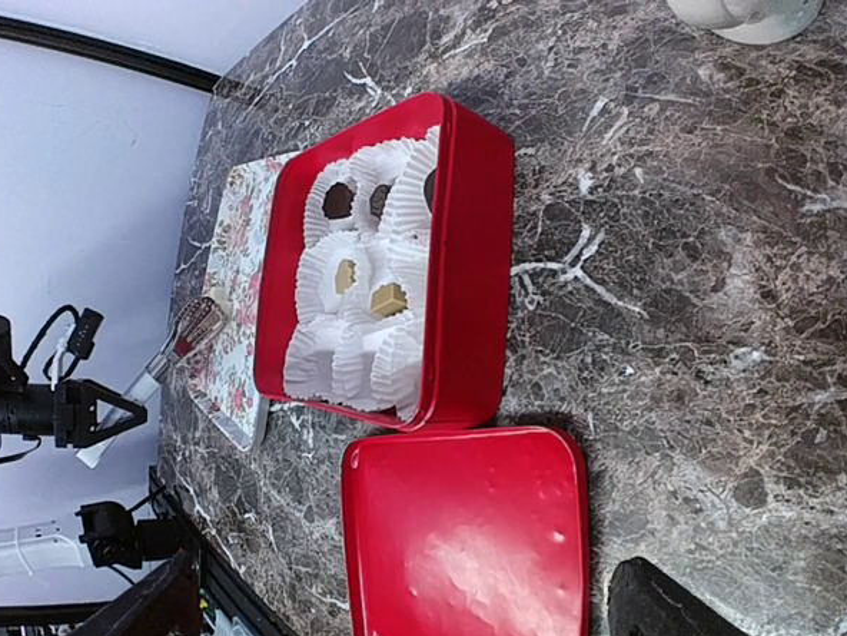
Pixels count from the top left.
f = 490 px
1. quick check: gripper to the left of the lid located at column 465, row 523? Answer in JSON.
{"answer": true}
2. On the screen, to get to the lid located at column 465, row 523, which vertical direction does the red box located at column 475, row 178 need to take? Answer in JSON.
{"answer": "down"}
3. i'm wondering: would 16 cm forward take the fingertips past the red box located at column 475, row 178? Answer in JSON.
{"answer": false}
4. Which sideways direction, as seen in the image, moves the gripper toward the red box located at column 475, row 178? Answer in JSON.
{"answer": "right"}
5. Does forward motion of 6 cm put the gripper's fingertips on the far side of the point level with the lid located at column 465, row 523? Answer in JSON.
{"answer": false}
